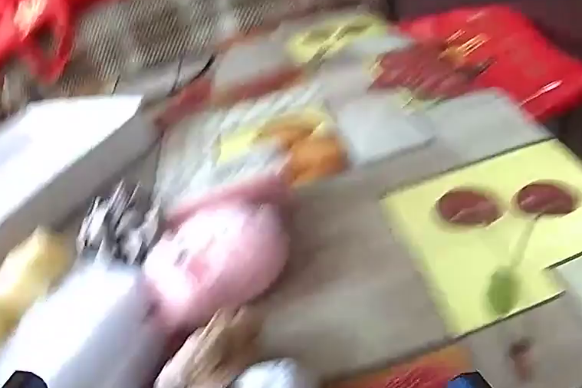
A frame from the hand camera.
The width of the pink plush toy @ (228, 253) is 7.2 cm.
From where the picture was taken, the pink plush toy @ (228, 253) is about 21.8 cm away.
